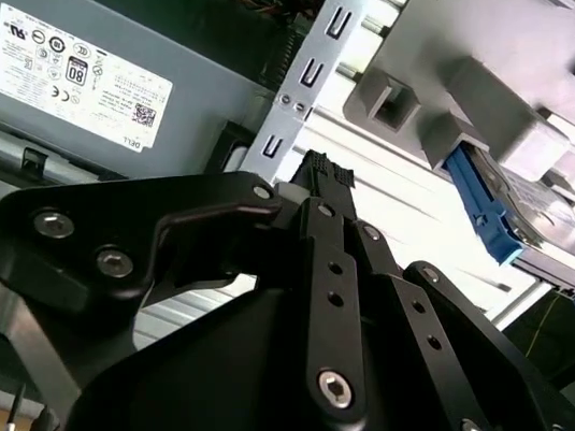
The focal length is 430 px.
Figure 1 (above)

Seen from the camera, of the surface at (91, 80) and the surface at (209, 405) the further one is the surface at (91, 80).
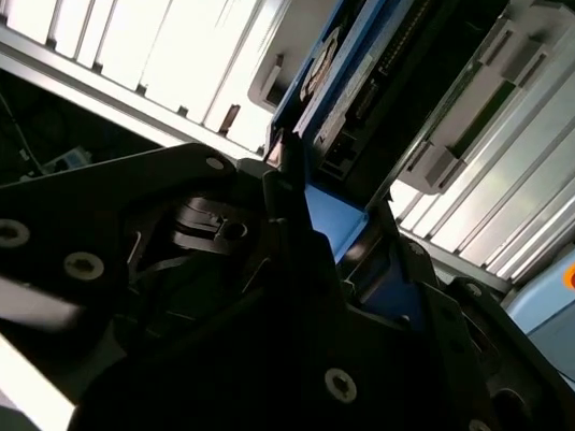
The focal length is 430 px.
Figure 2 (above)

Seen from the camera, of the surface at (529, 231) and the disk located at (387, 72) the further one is the surface at (529, 231).
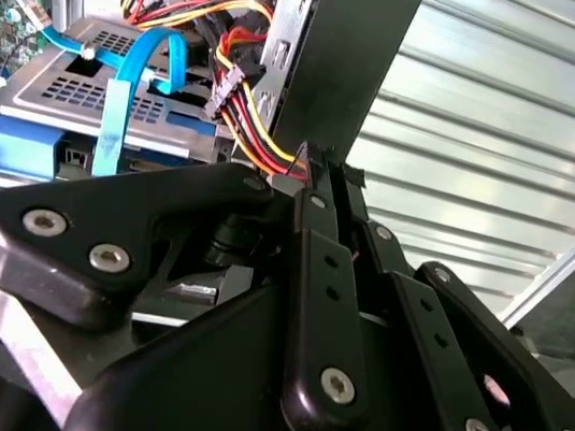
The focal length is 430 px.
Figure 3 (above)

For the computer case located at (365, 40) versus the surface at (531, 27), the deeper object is the surface at (531, 27).
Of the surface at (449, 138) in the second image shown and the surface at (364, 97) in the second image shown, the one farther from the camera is the surface at (449, 138) in the second image shown.
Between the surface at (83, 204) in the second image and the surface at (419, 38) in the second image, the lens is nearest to the surface at (83, 204) in the second image.
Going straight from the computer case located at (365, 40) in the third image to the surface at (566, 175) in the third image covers 0.376 meters.
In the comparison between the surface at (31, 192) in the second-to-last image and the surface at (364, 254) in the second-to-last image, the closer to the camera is the surface at (31, 192) in the second-to-last image.
